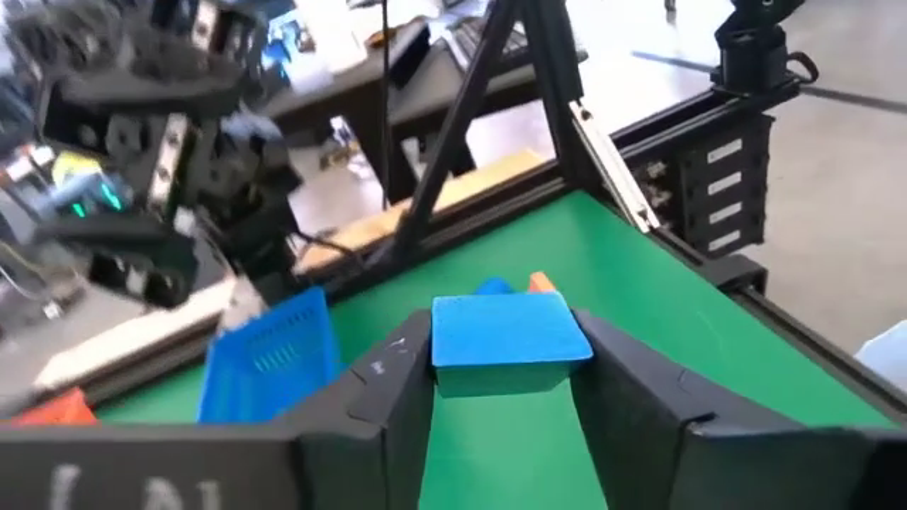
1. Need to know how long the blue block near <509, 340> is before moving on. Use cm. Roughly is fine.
3cm
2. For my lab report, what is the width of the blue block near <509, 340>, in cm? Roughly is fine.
2cm
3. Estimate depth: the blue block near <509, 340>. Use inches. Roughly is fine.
3in
